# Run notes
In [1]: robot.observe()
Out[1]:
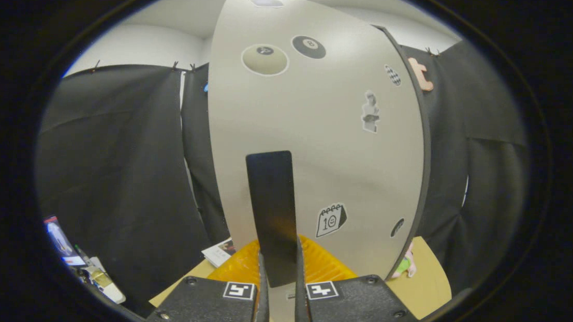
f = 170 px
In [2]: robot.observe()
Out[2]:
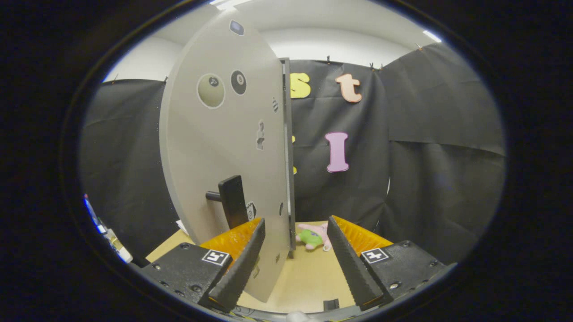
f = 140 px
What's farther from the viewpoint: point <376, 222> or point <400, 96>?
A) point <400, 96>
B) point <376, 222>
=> B)
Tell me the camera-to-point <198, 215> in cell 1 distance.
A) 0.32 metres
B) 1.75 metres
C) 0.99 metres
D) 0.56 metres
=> C)
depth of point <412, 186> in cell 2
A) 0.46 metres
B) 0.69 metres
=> B)
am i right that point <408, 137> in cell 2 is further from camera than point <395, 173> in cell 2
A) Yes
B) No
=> B)
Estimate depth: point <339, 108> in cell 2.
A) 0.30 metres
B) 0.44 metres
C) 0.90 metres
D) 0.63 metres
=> C)
